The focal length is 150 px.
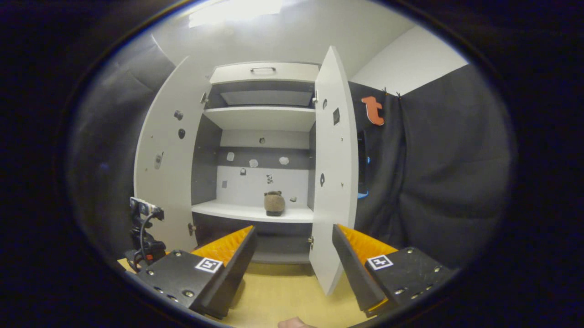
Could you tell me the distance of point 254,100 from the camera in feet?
2.382

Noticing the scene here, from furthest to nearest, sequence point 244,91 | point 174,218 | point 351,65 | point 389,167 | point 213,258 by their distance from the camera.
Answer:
point 351,65 > point 389,167 > point 244,91 > point 174,218 > point 213,258

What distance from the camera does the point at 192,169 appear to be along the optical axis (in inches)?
19.16

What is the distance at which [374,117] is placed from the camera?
904mm

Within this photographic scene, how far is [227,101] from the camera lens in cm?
70.0

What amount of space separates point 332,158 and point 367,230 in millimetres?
891

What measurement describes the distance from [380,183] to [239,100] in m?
1.076

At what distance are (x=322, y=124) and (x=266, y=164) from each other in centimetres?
43.9

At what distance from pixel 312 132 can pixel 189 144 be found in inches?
22.42

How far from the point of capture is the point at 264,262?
0.460 metres

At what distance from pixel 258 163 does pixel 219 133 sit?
0.997 ft

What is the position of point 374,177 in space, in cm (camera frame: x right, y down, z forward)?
(55.4, 7.8, 88.0)

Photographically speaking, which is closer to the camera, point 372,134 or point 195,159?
point 195,159

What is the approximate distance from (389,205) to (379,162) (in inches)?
14.91

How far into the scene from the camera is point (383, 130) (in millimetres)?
912

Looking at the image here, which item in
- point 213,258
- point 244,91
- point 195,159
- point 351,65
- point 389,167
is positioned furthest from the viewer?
point 351,65

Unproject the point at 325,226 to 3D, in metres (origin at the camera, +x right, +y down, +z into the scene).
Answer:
(0.083, 0.170, 0.335)

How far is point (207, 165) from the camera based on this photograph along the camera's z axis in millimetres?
625

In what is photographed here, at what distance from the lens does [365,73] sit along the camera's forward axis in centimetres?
147.6

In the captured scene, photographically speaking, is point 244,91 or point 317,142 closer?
point 317,142

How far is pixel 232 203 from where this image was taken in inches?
29.24

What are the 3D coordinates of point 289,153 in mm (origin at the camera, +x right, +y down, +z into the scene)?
(-22, -85, 795)

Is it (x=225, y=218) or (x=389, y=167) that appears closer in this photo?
(x=225, y=218)
